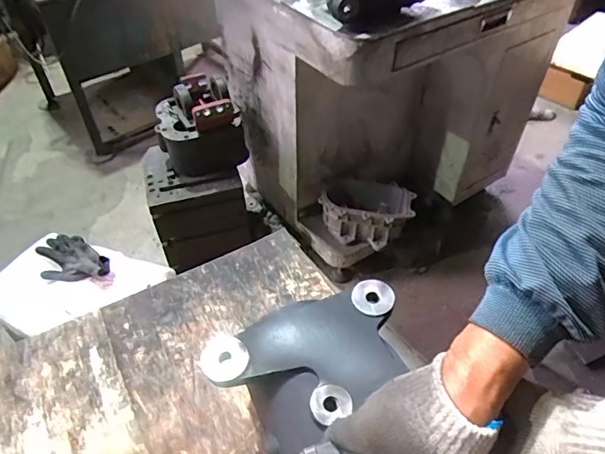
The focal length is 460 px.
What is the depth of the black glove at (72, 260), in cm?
108.9
